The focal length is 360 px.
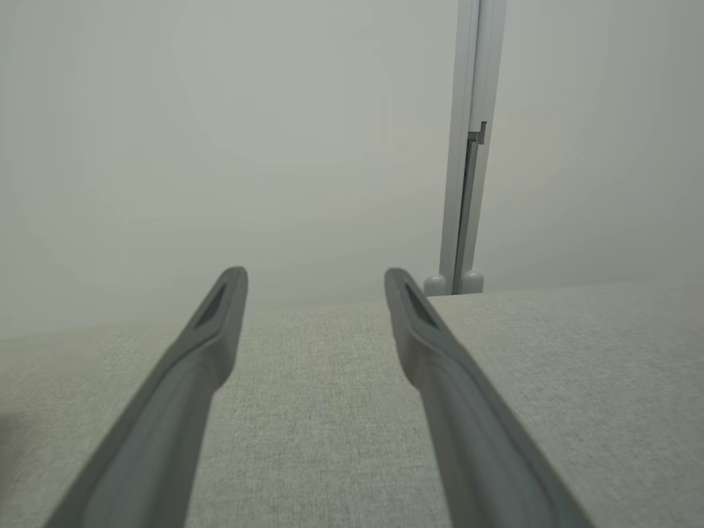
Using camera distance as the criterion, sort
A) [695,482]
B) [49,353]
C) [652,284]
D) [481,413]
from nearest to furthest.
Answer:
[481,413], [695,482], [49,353], [652,284]

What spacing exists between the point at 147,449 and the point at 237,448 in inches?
6.58

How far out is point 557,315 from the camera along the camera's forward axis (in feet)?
1.06

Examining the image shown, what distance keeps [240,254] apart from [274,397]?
1.322 feet

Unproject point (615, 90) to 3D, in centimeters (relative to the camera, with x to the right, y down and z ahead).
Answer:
(40.5, -26.7, 55.8)

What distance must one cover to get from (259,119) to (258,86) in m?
0.04

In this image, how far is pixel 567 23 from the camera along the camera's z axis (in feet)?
1.68

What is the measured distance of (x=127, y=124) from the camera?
0.50 metres

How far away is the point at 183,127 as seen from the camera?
508mm

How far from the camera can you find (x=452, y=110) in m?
0.54

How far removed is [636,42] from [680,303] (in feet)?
1.42

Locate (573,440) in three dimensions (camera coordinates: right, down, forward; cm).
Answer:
(12.0, 9.6, 20.2)

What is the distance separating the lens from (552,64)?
0.53 m

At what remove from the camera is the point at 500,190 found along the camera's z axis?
60.9 centimetres

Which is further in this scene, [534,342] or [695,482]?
[534,342]

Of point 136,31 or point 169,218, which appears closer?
point 136,31

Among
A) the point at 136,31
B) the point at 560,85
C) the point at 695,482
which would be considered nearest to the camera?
the point at 695,482

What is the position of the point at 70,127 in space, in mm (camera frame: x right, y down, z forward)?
(-418, -203, 490)

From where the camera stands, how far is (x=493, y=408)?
65mm

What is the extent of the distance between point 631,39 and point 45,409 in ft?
2.68

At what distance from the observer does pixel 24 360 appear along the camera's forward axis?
0.29 metres

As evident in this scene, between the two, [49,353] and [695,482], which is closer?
[695,482]

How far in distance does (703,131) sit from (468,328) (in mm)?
628
